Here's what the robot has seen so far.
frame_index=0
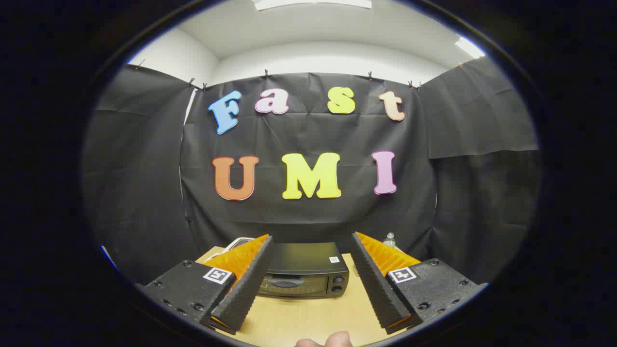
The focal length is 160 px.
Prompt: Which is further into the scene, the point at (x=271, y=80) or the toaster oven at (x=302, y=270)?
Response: point at (x=271, y=80)

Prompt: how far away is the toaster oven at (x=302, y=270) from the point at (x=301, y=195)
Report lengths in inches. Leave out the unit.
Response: 21.9

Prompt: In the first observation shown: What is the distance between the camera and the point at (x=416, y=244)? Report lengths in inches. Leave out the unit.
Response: 34.3

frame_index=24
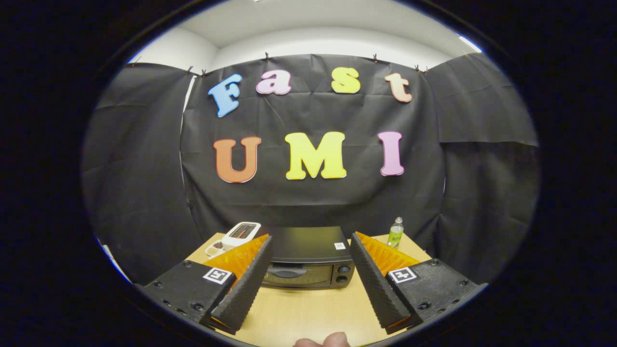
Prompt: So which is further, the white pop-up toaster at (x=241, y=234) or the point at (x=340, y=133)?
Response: point at (x=340, y=133)

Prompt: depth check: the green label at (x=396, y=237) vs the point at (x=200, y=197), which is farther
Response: point at (x=200, y=197)

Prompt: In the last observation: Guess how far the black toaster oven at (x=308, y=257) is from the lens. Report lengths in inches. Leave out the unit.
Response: 14.6

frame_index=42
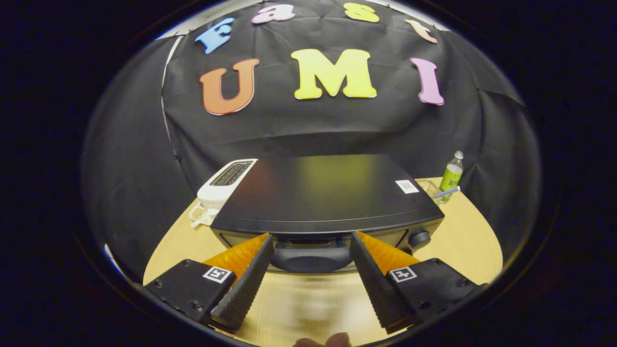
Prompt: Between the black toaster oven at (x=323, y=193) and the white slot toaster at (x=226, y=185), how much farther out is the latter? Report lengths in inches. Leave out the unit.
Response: 3.2

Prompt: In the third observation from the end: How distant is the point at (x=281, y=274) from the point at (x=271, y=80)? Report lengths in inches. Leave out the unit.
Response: 51.4

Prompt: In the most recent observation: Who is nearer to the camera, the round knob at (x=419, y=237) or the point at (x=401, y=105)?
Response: round knob at (x=419, y=237)

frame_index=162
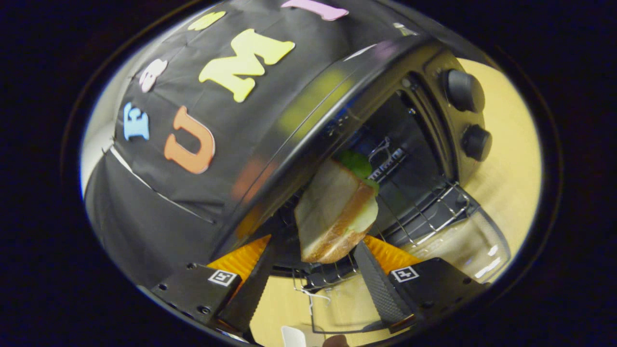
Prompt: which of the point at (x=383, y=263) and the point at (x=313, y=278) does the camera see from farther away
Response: point at (x=313, y=278)

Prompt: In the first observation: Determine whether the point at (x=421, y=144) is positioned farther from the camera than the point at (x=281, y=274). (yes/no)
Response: yes

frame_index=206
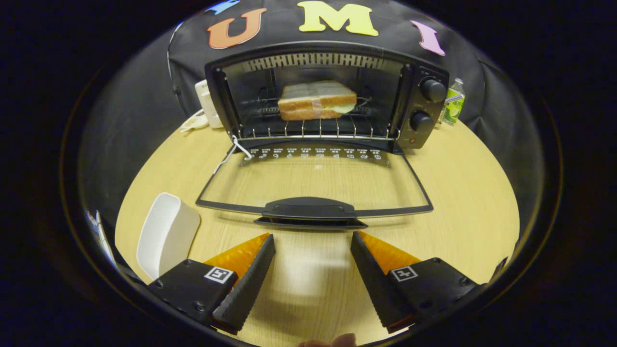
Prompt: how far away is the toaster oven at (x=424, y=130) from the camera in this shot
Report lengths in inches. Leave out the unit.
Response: 7.3

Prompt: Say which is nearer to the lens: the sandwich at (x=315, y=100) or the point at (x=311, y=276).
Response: point at (x=311, y=276)

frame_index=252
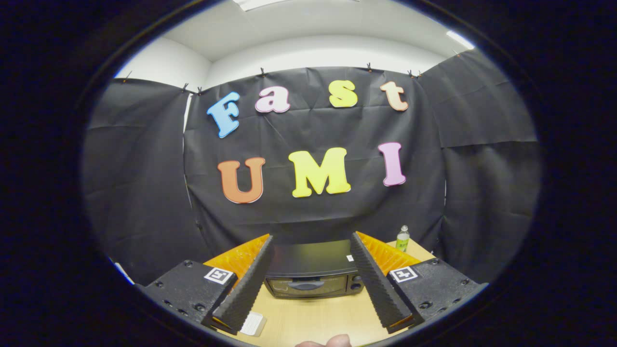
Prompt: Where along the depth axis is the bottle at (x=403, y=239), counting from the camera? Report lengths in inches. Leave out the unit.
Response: 22.0

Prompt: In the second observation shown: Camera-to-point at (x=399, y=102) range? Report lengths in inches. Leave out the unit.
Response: 33.5

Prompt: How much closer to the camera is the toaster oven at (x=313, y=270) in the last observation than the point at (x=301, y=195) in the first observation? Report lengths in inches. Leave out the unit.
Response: 19.7

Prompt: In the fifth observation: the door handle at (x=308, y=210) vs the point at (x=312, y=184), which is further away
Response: point at (x=312, y=184)

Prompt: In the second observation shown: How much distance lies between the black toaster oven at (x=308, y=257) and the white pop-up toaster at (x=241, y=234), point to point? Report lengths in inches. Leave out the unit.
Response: 12.4

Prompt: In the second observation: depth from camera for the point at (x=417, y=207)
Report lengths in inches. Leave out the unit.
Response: 34.2

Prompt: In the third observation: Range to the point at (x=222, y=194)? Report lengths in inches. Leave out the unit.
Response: 10.7

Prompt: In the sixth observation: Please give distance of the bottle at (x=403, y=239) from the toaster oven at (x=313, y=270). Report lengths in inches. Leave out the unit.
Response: 17.2

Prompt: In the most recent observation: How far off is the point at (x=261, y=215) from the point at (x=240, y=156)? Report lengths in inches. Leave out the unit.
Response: 17.1

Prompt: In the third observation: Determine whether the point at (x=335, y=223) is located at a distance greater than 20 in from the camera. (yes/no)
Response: no

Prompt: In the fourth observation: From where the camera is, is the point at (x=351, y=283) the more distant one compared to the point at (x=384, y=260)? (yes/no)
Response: yes

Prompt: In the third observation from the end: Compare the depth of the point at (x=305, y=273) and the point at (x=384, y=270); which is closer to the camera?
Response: point at (x=384, y=270)

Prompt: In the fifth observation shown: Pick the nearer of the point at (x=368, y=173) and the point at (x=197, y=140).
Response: point at (x=368, y=173)

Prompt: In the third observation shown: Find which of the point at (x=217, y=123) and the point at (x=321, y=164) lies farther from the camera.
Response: point at (x=217, y=123)

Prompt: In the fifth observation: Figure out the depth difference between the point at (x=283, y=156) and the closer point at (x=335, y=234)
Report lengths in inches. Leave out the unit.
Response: 3.6

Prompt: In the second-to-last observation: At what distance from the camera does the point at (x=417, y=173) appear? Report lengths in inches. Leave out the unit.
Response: 8.7

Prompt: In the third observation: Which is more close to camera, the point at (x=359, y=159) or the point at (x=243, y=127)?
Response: point at (x=359, y=159)

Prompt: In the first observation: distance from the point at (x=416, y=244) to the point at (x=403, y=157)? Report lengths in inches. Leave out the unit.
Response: 29.9

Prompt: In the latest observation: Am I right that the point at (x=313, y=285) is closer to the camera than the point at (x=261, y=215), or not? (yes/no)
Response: yes

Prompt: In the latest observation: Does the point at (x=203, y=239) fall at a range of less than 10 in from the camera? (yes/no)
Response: no

